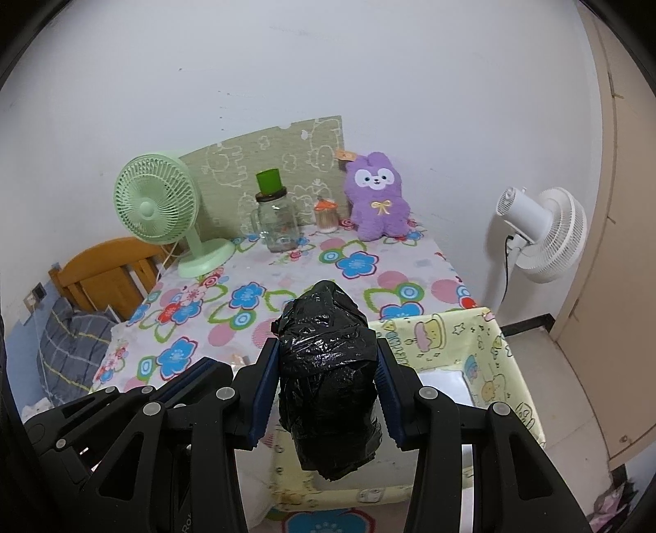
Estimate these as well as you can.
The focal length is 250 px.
Input: Now find how far the surface at x=231, y=250 is from the surface at x=305, y=281. (in centimeters) Reply in plain English.
Output: Around 27.5 centimetres.
Input: Between the surface at x=305, y=281 and the surface at x=317, y=431, which is further from where the shot was taken? Reply in plain English.
Output: The surface at x=305, y=281, it's more distant.
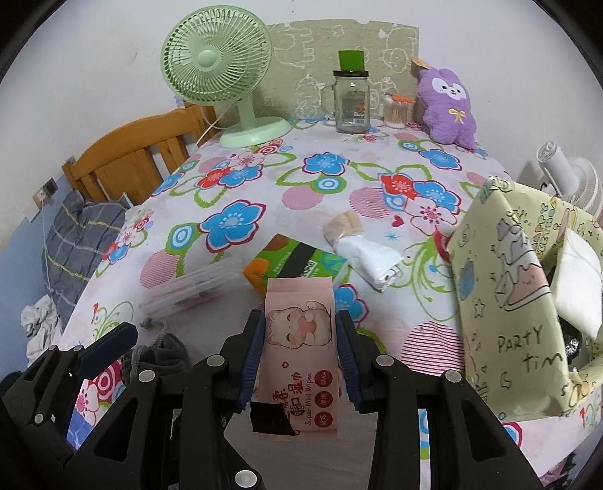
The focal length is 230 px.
Input: Now find how far the surface at x=400, y=149 is from the surface at x=388, y=159. (in centimeters) Reply in plain English.
Output: Around 5.7 centimetres.
Input: Between the surface at x=400, y=149 and the surface at x=365, y=256, which is further from where the shot was taken? Reply in plain English.
Output: The surface at x=400, y=149, it's more distant.
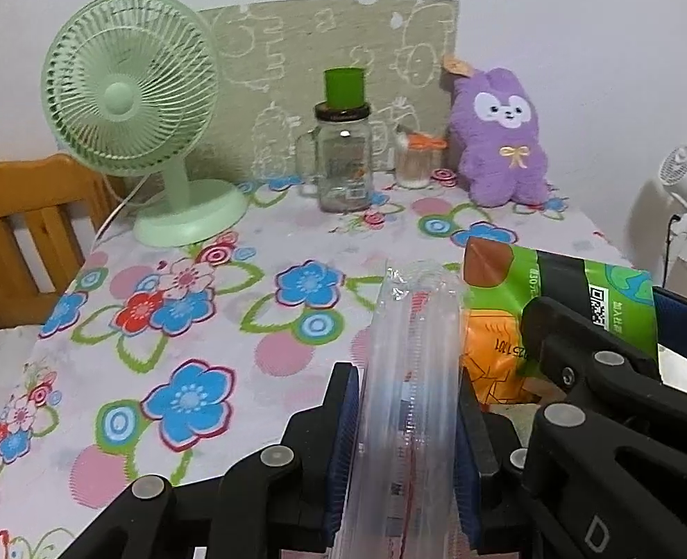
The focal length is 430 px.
Input: Now find how far the surface at x=343, y=457 is from the surface at x=317, y=203. (in centimeters) Reply in plain English.
Output: Around 53.8 centimetres.
Input: Between the surface at x=518, y=9 and the surface at x=343, y=457, which is further from where the shot was taken? Reply in plain English.
Output: The surface at x=518, y=9, it's more distant.
